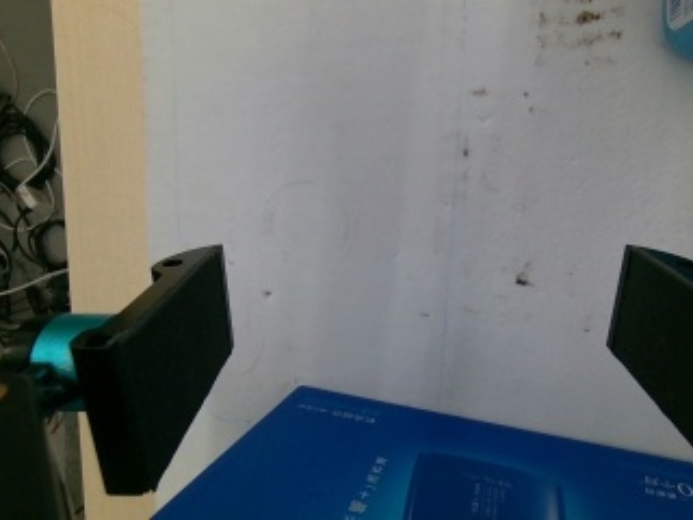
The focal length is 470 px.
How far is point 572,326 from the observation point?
0.243 m

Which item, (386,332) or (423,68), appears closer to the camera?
(423,68)

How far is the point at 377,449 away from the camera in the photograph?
23.3cm

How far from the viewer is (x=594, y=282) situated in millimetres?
236

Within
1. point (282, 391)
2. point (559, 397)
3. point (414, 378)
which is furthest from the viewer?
point (282, 391)

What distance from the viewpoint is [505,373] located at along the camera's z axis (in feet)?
0.846

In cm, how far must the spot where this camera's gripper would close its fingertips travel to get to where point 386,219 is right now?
15.9

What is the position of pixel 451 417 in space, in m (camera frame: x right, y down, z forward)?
(0.062, 0.092, 0.270)

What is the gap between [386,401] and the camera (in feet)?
0.930

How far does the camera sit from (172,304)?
83 millimetres

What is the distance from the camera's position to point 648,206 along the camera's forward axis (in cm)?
22.3

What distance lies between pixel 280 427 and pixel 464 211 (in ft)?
0.499

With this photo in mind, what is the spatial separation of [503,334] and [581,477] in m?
0.078

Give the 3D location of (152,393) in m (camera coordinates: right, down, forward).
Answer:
(-0.031, 0.021, 0.077)

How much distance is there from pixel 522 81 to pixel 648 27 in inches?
2.40

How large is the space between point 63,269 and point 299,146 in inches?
43.72

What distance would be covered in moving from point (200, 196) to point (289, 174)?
64 millimetres

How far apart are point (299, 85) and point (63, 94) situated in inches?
7.64

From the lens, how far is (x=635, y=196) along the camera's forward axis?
224 mm

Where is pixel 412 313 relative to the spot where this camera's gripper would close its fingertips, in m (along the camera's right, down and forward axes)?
(0.021, 0.024, 0.159)

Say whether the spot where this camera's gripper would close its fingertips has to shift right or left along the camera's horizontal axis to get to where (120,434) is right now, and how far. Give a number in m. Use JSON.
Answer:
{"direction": "left", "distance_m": 0.052}

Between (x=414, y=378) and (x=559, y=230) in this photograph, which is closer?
(x=559, y=230)

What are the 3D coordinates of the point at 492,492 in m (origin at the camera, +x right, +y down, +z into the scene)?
(0.065, 0.102, 0.202)

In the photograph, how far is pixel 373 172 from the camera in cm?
26.6

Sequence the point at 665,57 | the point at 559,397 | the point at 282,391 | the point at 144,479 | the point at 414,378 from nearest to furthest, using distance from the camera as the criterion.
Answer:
1. the point at 144,479
2. the point at 665,57
3. the point at 559,397
4. the point at 414,378
5. the point at 282,391

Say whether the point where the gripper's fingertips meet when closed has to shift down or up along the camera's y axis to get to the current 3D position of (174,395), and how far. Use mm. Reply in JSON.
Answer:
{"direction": "down", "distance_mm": 17}

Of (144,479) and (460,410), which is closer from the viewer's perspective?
(144,479)
